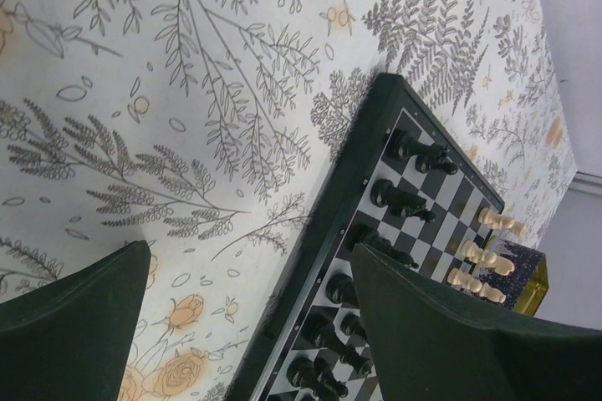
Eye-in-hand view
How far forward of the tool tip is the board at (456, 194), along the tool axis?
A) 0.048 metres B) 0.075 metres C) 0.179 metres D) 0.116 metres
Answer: D
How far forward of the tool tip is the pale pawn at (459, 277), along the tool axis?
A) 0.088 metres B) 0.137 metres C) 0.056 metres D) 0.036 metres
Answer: A
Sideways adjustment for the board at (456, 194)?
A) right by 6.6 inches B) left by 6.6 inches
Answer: A
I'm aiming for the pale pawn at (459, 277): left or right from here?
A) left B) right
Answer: B
